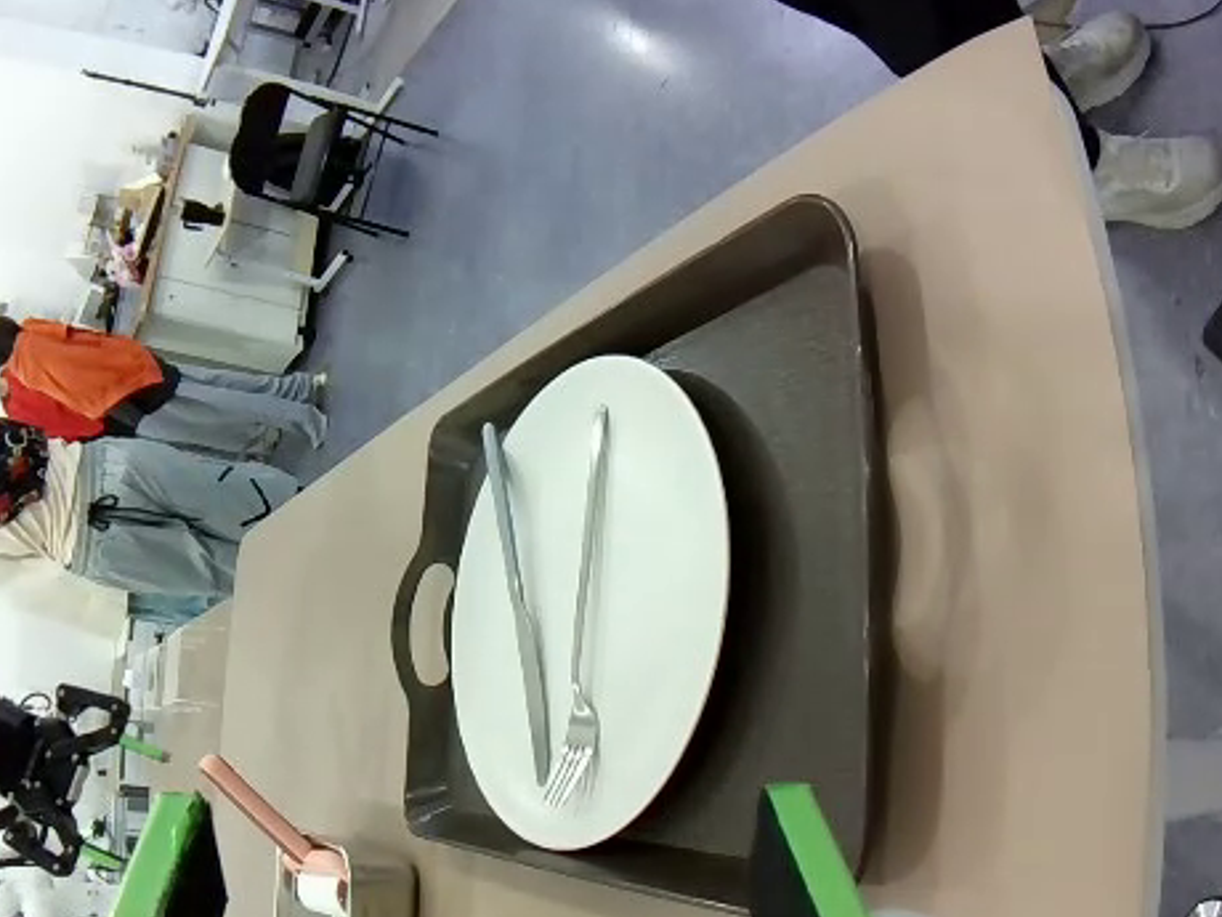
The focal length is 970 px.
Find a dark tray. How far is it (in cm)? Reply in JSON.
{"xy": [758, 328], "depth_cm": 43.7}
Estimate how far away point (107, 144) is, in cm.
405.4
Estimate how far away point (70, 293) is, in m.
4.669
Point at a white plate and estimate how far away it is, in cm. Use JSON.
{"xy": [665, 562], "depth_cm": 44.8}
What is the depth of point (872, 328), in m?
0.369
